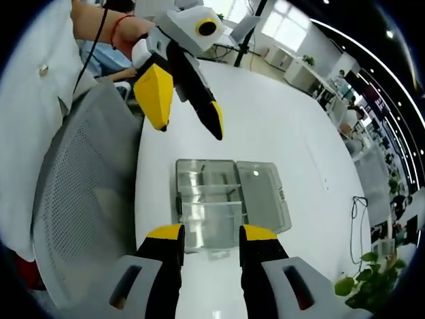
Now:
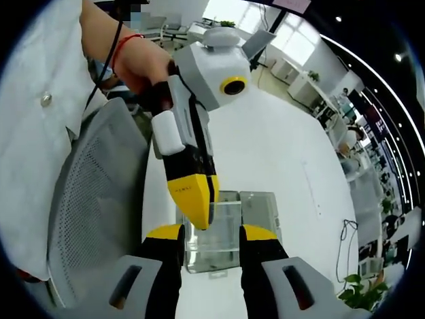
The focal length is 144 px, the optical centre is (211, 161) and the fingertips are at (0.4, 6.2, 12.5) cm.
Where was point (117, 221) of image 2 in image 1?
[110, 204]
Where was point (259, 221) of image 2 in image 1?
[261, 193]
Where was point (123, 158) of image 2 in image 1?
[115, 139]
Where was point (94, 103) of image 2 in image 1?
[85, 82]
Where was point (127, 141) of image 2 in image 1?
[118, 122]
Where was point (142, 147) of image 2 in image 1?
[134, 129]
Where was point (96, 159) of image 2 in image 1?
[87, 137]
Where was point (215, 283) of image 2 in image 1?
[215, 265]
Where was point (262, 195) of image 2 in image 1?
[262, 166]
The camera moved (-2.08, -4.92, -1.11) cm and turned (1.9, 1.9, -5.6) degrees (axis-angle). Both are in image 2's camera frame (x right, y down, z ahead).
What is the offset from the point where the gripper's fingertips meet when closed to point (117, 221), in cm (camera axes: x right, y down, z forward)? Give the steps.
In image 1: (110, 204)
Lens distortion: too large to triangulate
Depth by eye ≈ 21.1 cm
Right of the camera ≈ -17.6 cm
Down from the camera ≈ 11.2 cm
Offset = (right, down, depth) - fingertips = (-17.6, 11.2, 21.1) - (0.4, 6.2, 12.5) = (-18.0, 5.0, 8.6) cm
If I closed now, would that point be between the fingertips? no
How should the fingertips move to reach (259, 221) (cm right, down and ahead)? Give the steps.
In image 1: (261, 193)
Lens distortion: too large to triangulate
Depth by eye ≈ 30.5 cm
Right of the camera ≈ 11.2 cm
Down from the camera ≈ 14.1 cm
Offset = (right, down, depth) - fingertips = (11.2, 14.1, 30.5) - (0.4, 6.2, 12.5) = (10.8, 7.9, 18.0) cm
If I closed now, would that point be between the fingertips? no
